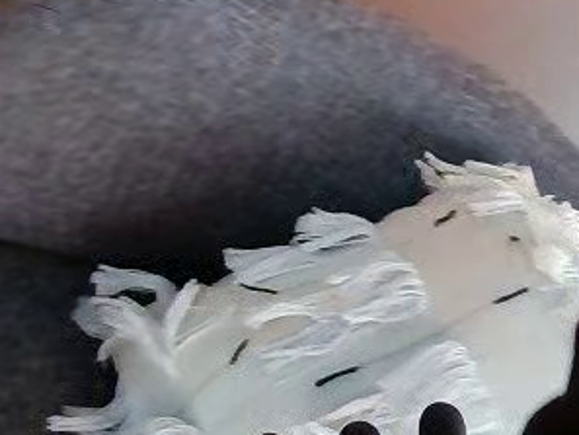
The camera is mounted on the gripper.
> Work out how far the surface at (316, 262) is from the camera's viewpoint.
0.413 m
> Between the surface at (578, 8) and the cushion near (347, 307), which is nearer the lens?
the cushion near (347, 307)
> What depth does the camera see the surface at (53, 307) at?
0.417 m
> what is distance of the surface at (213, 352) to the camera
0.388 m
